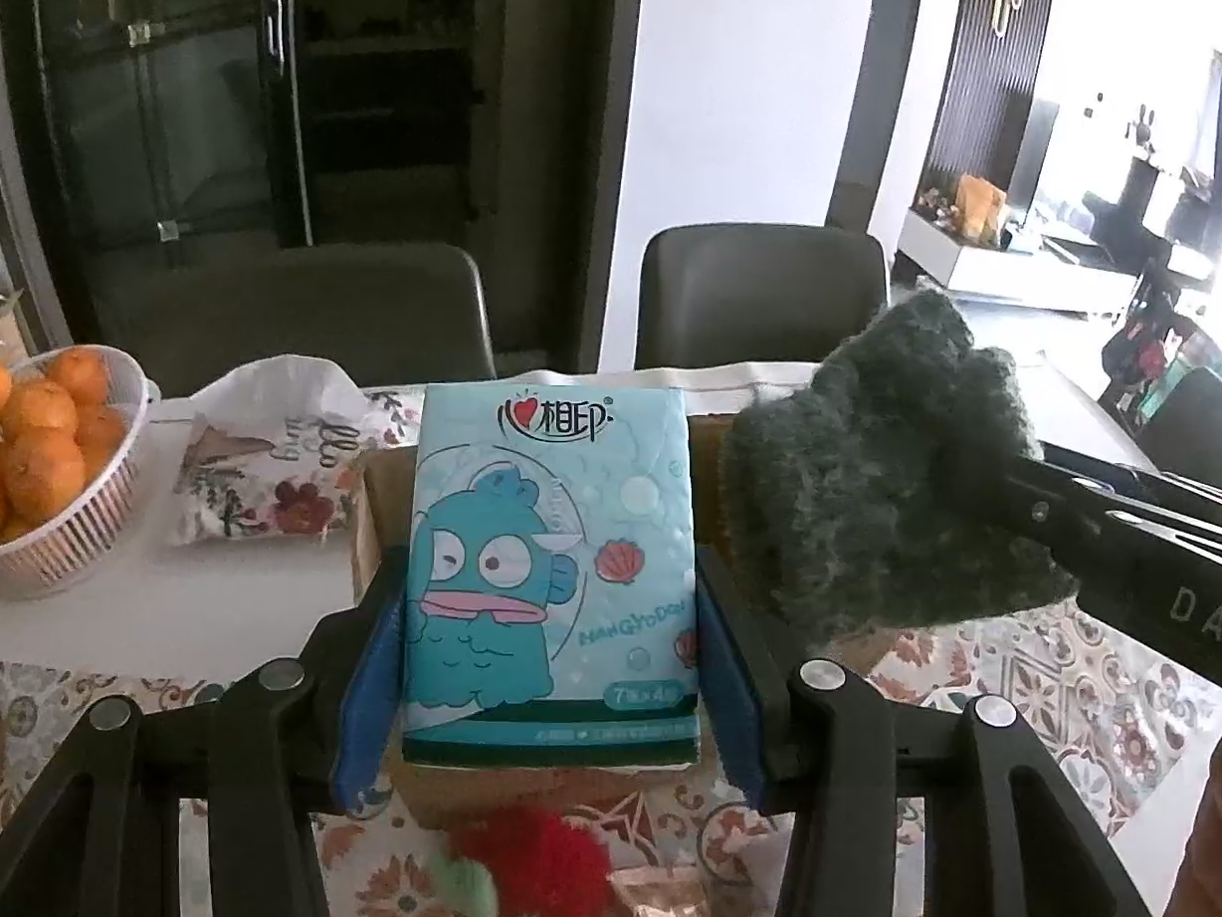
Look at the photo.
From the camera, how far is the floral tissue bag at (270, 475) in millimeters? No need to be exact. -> 396 mm
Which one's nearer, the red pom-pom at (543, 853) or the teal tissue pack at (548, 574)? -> the teal tissue pack
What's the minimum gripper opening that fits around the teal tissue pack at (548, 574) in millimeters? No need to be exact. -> 50 mm
